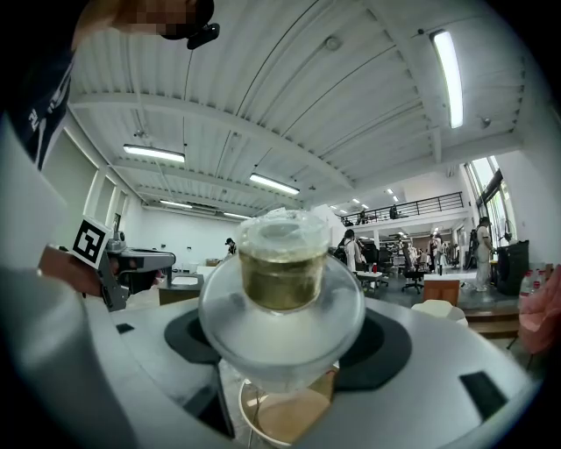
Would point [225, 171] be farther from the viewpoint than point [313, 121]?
yes

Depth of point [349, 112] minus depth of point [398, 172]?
About -0.81 m.

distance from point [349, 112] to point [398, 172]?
About 1.76 m.

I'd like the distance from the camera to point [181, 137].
It's 1.65 m away.

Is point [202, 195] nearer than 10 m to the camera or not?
yes

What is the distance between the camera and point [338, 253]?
The depth is 2.33 m.

